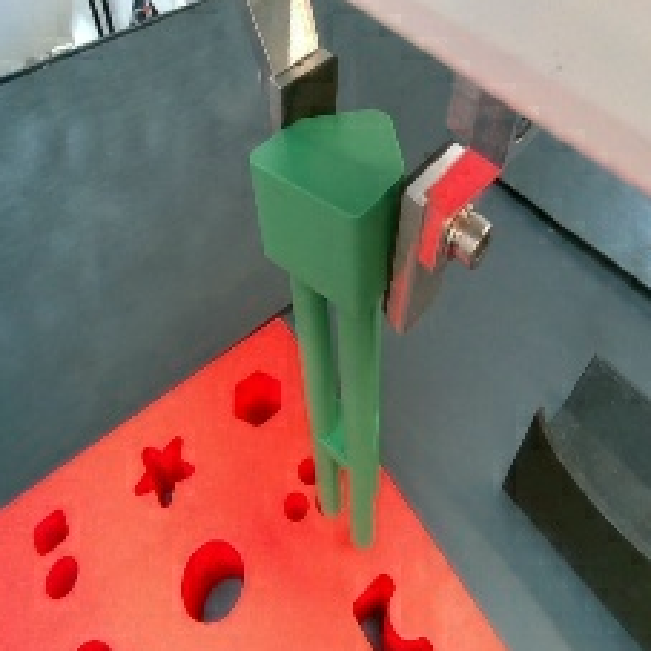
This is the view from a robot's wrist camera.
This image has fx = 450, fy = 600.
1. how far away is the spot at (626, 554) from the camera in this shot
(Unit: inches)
about 10.1 inches
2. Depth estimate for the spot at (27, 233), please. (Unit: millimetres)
about 323 millimetres
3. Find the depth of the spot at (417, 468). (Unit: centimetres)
about 34.0 centimetres
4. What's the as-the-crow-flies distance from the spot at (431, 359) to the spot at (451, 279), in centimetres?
about 8.0 centimetres
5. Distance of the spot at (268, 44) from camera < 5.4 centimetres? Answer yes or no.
no
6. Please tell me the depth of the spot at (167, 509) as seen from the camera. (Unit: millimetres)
about 274 millimetres
